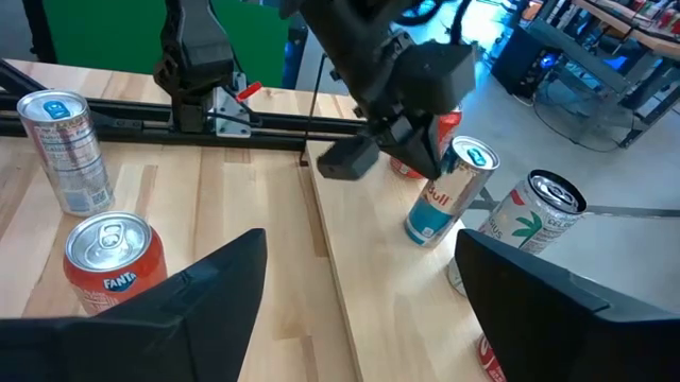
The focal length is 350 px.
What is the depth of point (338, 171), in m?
0.277
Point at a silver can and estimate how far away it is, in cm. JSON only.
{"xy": [53, 110], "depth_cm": 31.2}
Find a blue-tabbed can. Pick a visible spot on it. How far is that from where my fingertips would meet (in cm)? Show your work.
Where the fingertips would meet: at (371, 246), depth ~ 10.9 cm
Blue-tabbed can: at (449, 192), depth ~ 36.4 cm
Forward = object depth - fingertip depth = 36.4 - 10.9 = 25.5 cm
Right of the fingertips ~ 10.8 cm
Down from the fingertips ~ -1.3 cm
Straight-line distance = sqrt(forward**2 + right**2 + down**2) = sqrt(25.5**2 + 10.8**2 + (-1.3)**2) = 27.7 cm
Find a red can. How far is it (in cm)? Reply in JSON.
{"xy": [114, 259], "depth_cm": 24.4}
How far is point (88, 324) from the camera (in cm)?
3.9
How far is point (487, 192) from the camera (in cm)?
199.9
